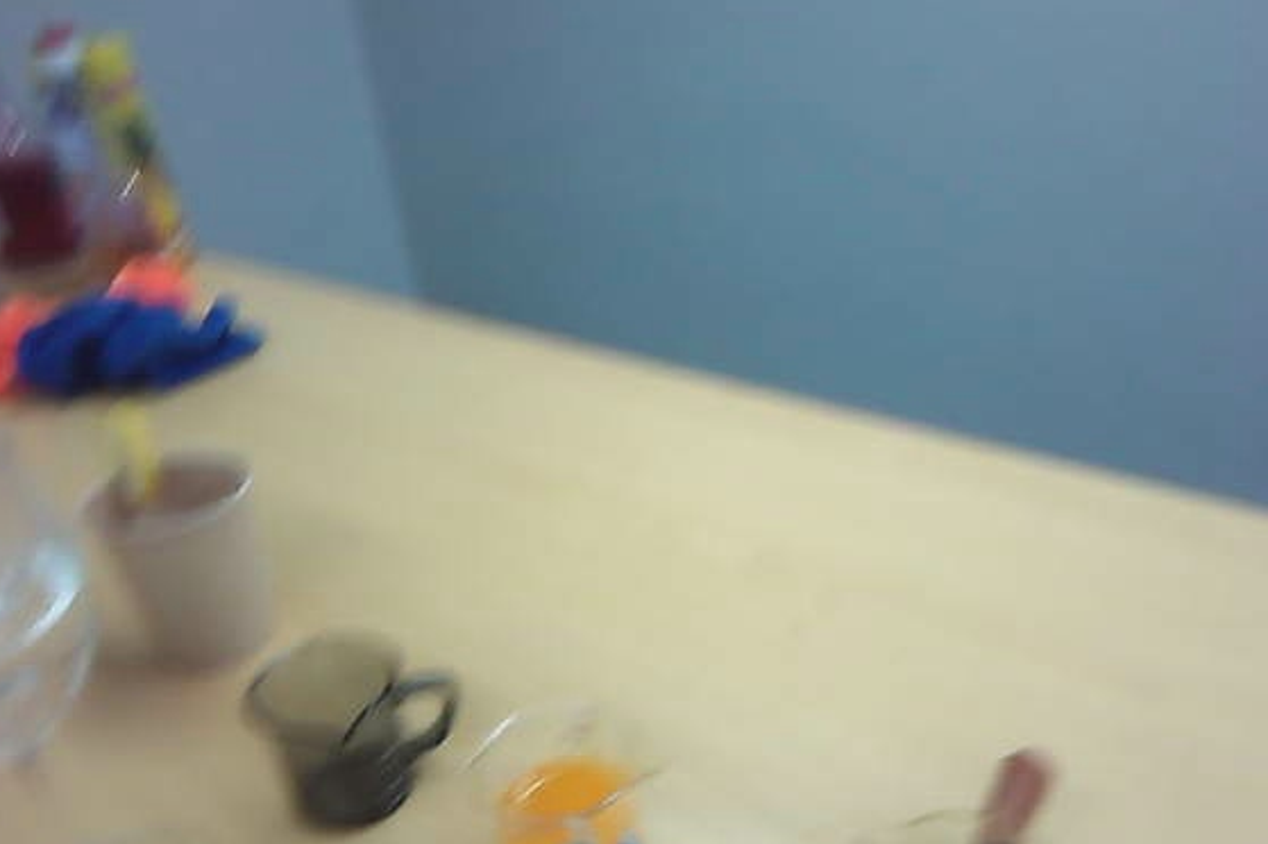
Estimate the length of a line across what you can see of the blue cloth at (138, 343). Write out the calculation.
Physical size ≈ 6.7 cm
Edge pixels: (136, 301), (142, 387)
Size in pixels = sqrt((142 - 136)^2 + (387 - 301)^2) = 86 px
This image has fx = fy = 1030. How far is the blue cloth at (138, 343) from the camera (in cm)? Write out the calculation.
Distance = focal length * physical size / size in pixels = 1030 * 6.7 / 86 = 80.2 cm
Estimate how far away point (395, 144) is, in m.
2.522
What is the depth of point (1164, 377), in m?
1.630
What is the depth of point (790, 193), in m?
1.895
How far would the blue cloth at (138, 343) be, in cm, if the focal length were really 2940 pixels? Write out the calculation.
Distance = focal length * physical size / size in pixels = 2940 * 6.7 / 86 = 229.0 cm
